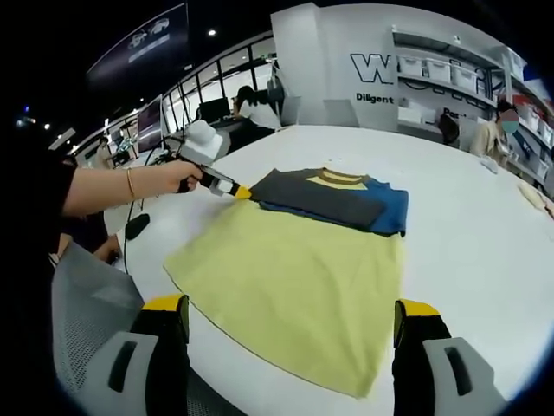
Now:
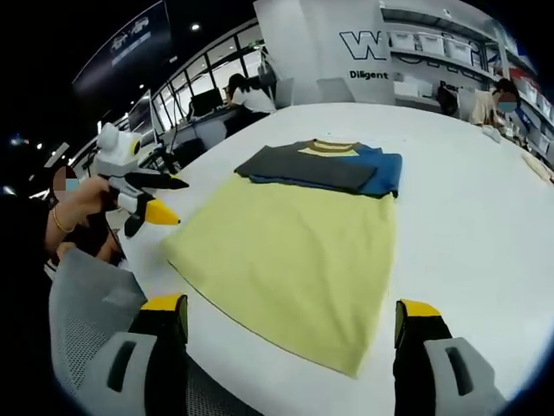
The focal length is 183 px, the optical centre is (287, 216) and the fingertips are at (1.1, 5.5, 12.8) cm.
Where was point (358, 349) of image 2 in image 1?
[369, 377]
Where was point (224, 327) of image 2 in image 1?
[228, 347]
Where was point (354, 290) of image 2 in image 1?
[365, 327]
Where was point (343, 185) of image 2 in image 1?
[353, 222]
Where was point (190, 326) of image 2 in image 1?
[192, 329]
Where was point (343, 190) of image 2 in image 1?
[353, 226]
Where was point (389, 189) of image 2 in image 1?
[398, 228]
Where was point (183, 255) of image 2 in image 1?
[188, 276]
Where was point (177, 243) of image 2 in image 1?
[182, 262]
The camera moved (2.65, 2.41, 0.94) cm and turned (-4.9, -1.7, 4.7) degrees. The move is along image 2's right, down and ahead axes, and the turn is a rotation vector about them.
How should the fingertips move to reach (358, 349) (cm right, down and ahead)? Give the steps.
Match in image 1: (369, 377)
Lens distortion: too large to triangulate
Depth ≈ 12.2 cm
Right of the camera ≈ 6.4 cm
Down from the camera ≈ 11.8 cm
From the fingertips = (right, down, depth) - fingertips = (6.4, 11.8, 12.2) - (1.1, 5.5, 12.8) = (5.3, 6.3, -0.6) cm
Would closing now pinch that exact spot? no
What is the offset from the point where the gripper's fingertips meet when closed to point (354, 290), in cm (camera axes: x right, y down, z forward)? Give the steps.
Match in image 1: (365, 327)
Lens distortion: too large to triangulate
Depth ≈ 16.7 cm
Right of the camera ≈ 6.9 cm
Down from the camera ≈ 7.5 cm
From the fingertips = (right, down, depth) - fingertips = (6.9, 7.5, 16.7) - (1.1, 5.5, 12.8) = (5.8, 2.0, 3.9) cm
Would closing now pinch that exact spot? no
